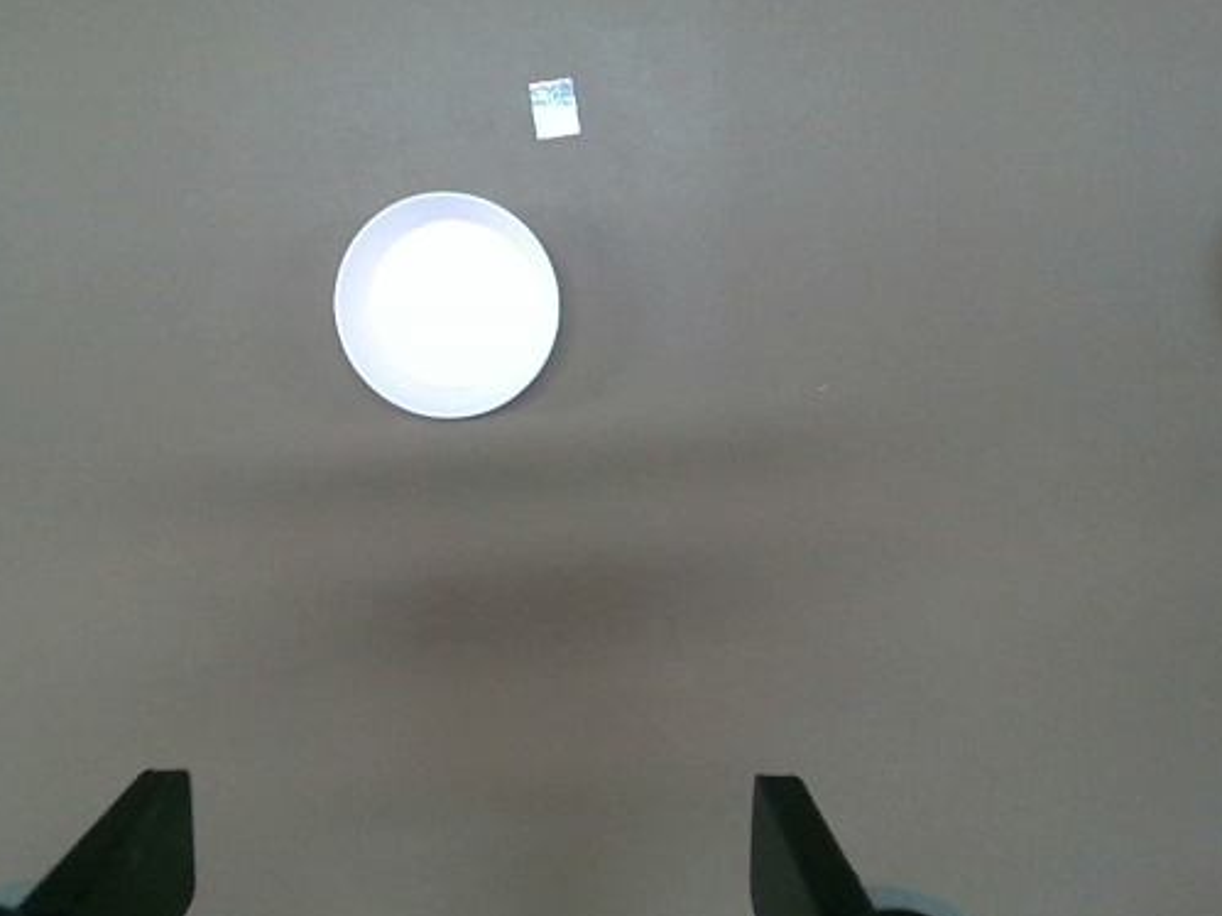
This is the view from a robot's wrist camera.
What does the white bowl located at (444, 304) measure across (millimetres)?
124 mm
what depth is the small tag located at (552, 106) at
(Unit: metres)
0.525 m
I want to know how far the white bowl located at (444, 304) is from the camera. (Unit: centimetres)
54.5 cm
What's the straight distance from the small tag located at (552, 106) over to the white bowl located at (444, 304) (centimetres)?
12.5 cm
